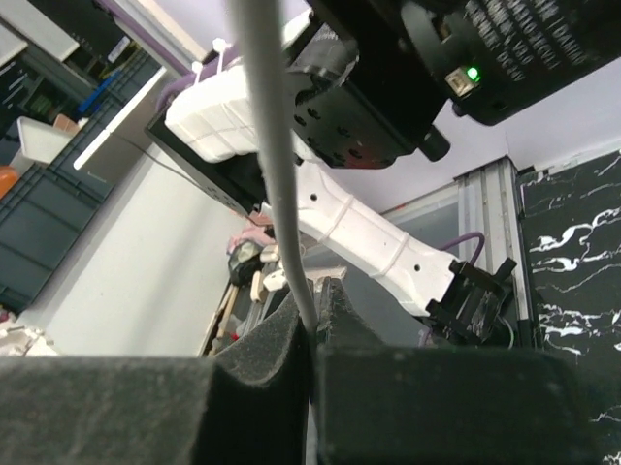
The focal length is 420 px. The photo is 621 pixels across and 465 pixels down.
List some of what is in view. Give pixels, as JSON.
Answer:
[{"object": "grey cord", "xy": [270, 155]}]

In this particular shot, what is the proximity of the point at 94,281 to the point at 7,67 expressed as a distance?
1501mm

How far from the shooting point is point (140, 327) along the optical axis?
7.144 feet

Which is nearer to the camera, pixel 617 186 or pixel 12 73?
pixel 617 186

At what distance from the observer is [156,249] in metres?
2.371

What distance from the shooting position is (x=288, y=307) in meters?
0.110

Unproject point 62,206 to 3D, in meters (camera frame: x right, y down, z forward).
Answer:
(-1.182, -0.123, 2.091)

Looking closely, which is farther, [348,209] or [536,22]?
[348,209]

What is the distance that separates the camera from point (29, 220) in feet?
6.467

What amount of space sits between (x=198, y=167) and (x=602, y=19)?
1.077ft

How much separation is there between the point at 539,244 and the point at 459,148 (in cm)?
21.7

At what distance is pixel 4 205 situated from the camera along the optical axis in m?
1.921

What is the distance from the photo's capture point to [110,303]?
6.914 ft

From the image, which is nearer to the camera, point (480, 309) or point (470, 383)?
point (470, 383)

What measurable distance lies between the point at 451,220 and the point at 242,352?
645 mm

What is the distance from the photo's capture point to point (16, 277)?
1867 mm

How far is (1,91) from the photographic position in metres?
2.533

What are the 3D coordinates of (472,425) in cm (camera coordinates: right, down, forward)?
(1.2, 1.4, 2.9)
